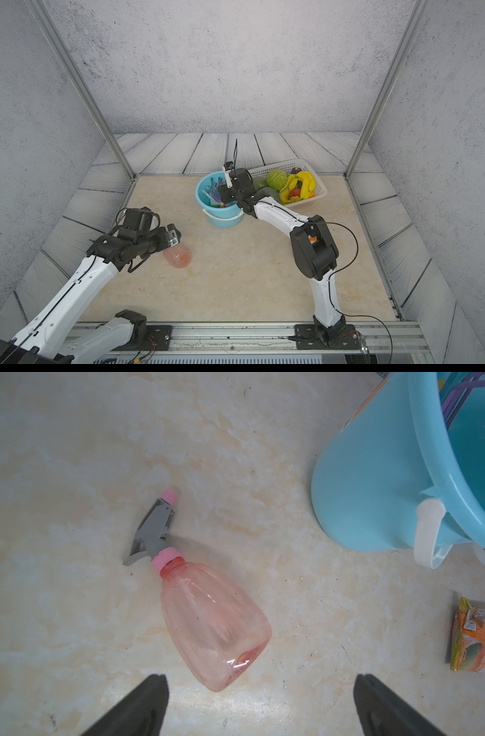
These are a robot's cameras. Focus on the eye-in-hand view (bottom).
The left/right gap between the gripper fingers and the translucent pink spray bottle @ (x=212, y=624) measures 3.7 cm to the left.
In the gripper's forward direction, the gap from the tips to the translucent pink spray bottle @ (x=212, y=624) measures 7.4 cm.
